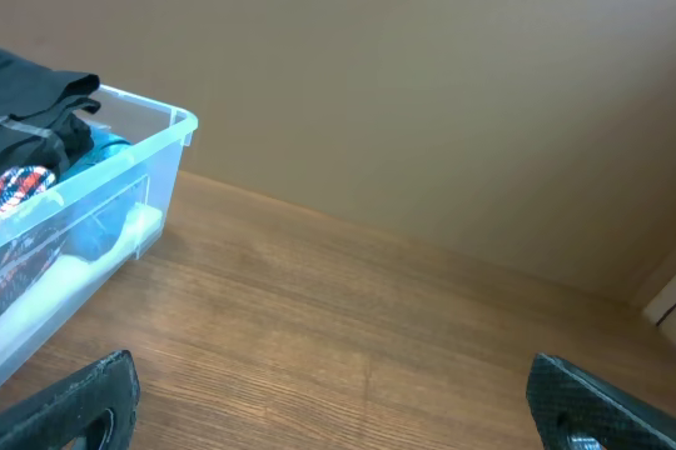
In gripper-forward terms, how far away is the container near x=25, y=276 from the tips? [inches] Leave out the unit. -> 5.3
Looking at the image, how far left or right of the fingertips is the container? [inches] Leave out the unit. Positive means right. -> -7.6
